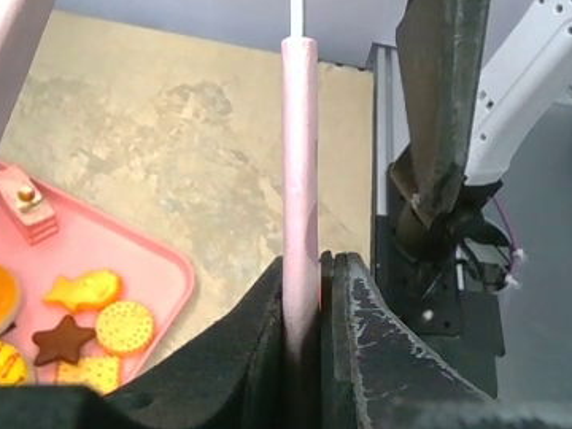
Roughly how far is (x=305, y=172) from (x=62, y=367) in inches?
19.68

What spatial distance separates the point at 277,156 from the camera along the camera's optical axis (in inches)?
29.06

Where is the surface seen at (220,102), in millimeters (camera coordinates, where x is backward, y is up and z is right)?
(-771, 127, -72)

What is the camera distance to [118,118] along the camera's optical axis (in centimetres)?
73.5

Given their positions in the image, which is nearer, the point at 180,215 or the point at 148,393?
the point at 148,393

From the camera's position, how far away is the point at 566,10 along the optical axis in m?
0.451

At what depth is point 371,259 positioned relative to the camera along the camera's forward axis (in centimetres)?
68.2

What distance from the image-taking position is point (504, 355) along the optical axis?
25.07 inches

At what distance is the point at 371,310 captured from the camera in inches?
4.29

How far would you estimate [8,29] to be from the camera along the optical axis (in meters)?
0.124

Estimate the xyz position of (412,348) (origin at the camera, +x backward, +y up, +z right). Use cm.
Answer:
(-9.2, -1.8, 1.7)

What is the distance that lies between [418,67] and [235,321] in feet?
0.213

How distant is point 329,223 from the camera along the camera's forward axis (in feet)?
2.291

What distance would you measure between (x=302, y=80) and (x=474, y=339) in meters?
0.571

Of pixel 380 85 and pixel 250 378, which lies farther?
pixel 380 85

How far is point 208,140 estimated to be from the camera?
73.7 centimetres

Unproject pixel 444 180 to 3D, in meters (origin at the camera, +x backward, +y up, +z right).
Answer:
(-0.120, 0.006, 0.028)

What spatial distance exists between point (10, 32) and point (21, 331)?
505 millimetres

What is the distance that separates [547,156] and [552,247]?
135 mm

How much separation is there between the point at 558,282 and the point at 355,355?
666 millimetres

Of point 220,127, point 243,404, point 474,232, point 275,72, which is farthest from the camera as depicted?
point 275,72

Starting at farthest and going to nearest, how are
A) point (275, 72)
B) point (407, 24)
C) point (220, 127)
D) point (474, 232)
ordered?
point (275, 72), point (220, 127), point (474, 232), point (407, 24)

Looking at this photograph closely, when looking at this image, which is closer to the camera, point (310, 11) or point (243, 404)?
point (243, 404)
